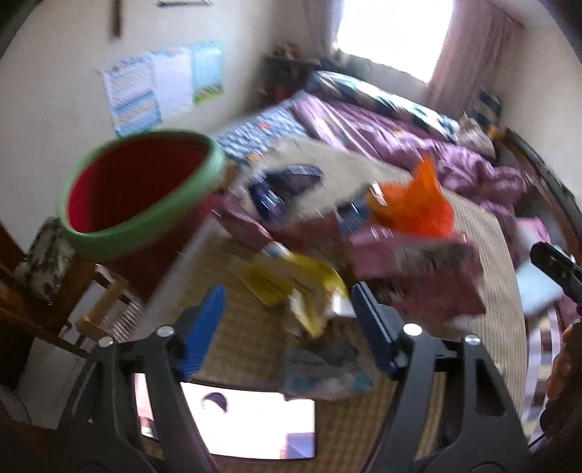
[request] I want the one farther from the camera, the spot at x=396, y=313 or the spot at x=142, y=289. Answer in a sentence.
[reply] Of the spot at x=396, y=313 and the spot at x=142, y=289, the more distant from the viewpoint is the spot at x=142, y=289.
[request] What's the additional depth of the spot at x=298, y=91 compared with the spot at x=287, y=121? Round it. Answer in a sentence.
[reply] The difference in camera distance, the spot at x=298, y=91 minus the spot at x=287, y=121, is 48 in.
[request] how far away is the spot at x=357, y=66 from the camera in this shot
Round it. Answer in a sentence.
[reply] The z-distance from the camera to the spot at x=357, y=66 is 81 in.
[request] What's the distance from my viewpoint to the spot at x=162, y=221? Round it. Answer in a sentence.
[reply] The z-distance from the camera to the spot at x=162, y=221 is 7 in.
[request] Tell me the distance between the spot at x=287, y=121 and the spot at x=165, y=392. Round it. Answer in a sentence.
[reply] As the crow flies, the spot at x=287, y=121 to the spot at x=165, y=392 is 54 in.
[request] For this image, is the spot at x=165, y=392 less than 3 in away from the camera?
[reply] Yes
